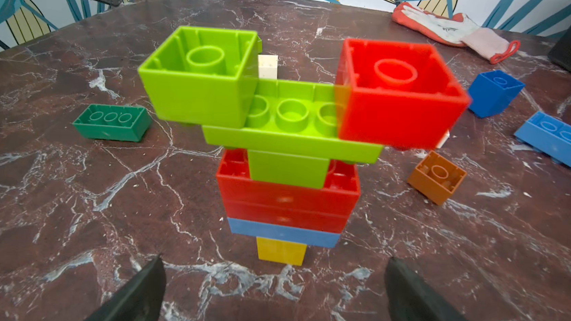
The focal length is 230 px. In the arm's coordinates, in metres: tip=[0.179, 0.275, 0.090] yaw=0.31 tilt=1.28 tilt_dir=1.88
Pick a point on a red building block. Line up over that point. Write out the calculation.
Red building block: pixel (288, 197)
Where the gripper would land: (275, 316)
Gap right in the picture ≈ 0.006 m
Gap up in the picture ≈ 0.025 m
Picture right, in the arm's axes = (cos(yaw), sin(yaw)) = (cos(0.31), sin(0.31)) = (0.952, 0.305)
Picture up, in the arm's axes = (-sin(yaw), cos(yaw)) = (-0.305, 0.952)
Move = gap right × picture right + gap up × picture up = 0.006 × (0.952, 0.305) + 0.025 × (-0.305, 0.952) = (-0.002, 0.026) m
Goal = tip + move = (0.179, 0.275) + (-0.002, 0.026) = (0.177, 0.301) m
Length of the move = √((-0.002)² + 0.026²) = 0.026 m
Lined up already (within 0.02 m)? 0.026 ≥ 0.02, so no
